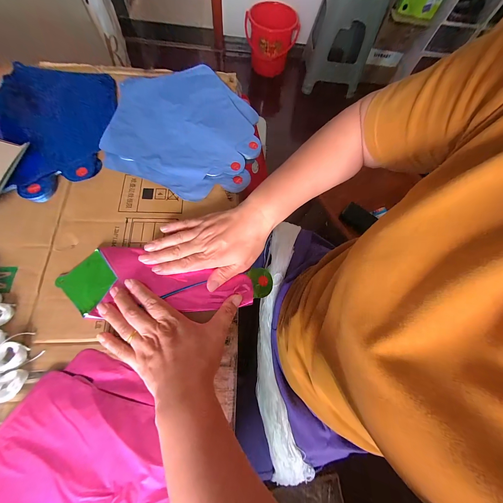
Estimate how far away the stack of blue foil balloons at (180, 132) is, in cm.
35.5
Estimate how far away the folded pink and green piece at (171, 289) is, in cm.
28.5
